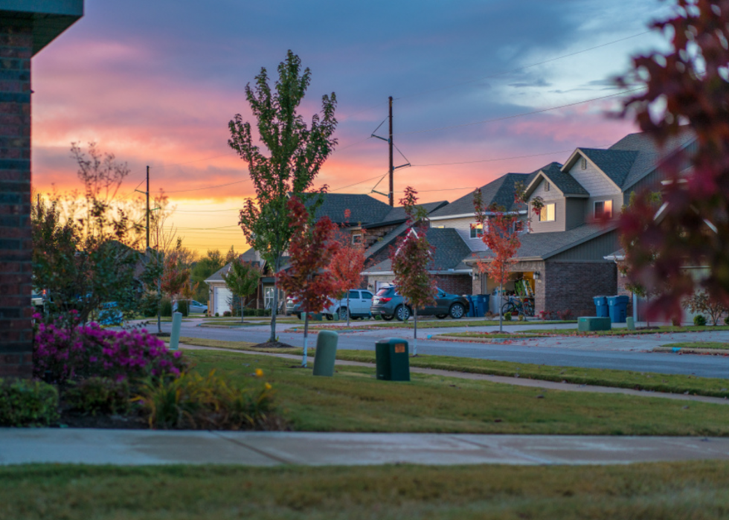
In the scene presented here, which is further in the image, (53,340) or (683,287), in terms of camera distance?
(53,340)

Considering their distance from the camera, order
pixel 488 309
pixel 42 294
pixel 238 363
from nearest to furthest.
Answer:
pixel 42 294 → pixel 238 363 → pixel 488 309

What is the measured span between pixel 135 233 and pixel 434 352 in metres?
12.3

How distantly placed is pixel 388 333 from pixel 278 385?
2091 cm

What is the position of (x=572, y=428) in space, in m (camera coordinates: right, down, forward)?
(2.63, 2.13, 9.91)

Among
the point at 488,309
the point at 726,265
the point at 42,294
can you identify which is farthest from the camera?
the point at 488,309

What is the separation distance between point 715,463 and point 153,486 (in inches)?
220

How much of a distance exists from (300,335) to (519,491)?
26.1 metres

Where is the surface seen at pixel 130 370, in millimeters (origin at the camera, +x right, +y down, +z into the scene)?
(-3116, 1476, 10453)

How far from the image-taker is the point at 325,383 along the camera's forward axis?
42.3 ft

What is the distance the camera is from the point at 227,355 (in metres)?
19.2

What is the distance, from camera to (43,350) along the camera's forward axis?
1059cm

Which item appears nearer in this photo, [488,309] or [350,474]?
[350,474]

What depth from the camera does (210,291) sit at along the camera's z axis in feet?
241

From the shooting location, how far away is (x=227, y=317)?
56438 mm

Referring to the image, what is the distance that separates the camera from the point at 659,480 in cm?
692

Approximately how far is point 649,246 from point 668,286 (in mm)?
208

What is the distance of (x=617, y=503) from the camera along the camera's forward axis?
6.01 meters

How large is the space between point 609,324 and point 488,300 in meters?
15.4

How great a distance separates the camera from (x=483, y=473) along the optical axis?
6.81 m

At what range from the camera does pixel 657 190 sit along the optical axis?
10.7 feet

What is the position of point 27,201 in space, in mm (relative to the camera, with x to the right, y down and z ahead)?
(-3951, -690, 9211)

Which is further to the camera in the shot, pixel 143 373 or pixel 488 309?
pixel 488 309
